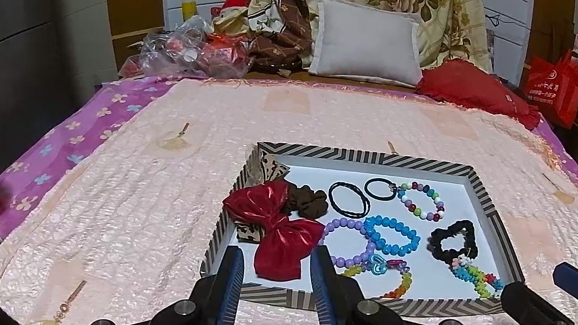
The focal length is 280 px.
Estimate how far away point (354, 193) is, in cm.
36.4
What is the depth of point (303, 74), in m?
0.93
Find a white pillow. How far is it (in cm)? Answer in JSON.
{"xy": [360, 41], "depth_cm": 89.2}
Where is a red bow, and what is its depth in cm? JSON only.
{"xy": [289, 241], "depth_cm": 28.2}
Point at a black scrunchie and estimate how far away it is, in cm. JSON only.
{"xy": [465, 229], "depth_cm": 29.0}
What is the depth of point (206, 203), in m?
0.36
